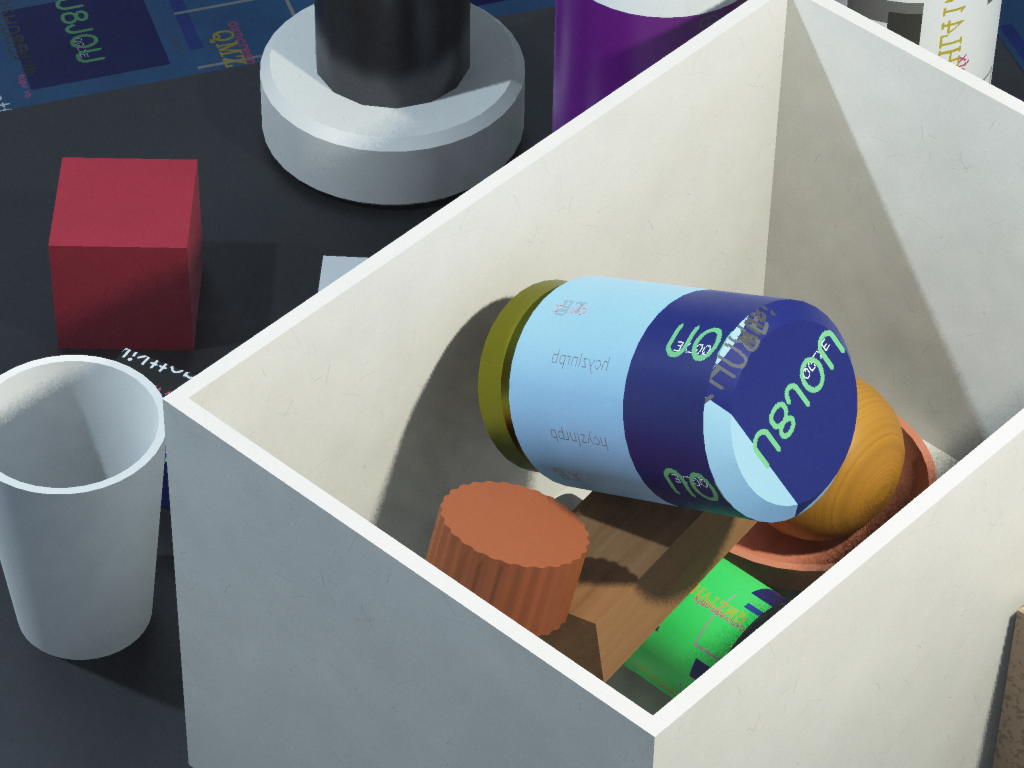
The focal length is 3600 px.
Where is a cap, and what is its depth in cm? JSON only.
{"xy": [511, 550], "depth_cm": 112.6}
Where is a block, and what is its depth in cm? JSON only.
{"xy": [126, 253], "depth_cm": 133.8}
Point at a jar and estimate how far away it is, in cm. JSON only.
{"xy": [671, 394], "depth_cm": 111.8}
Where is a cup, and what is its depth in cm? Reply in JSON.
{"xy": [86, 532], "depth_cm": 120.1}
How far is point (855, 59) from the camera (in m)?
1.256
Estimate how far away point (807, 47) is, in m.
1.270
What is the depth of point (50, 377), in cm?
123.4
